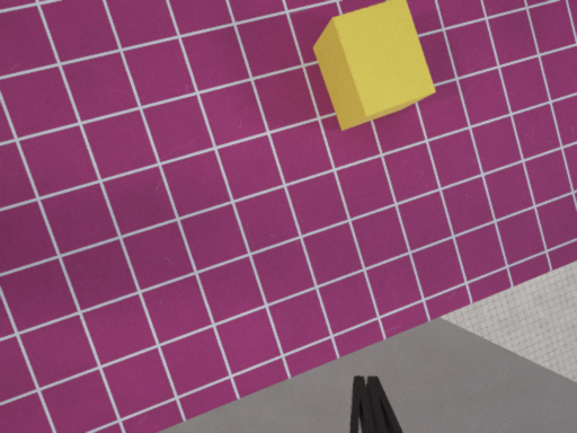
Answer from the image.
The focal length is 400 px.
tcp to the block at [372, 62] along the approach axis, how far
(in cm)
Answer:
19.0 centimetres.
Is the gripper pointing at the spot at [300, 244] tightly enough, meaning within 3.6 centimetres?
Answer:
No.
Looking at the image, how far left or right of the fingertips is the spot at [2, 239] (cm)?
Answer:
Left by 21.6 centimetres.
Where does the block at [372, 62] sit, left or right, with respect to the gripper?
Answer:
Right.
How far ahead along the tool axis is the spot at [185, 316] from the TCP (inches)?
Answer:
5.4 inches.
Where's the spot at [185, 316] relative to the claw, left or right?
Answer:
Left.
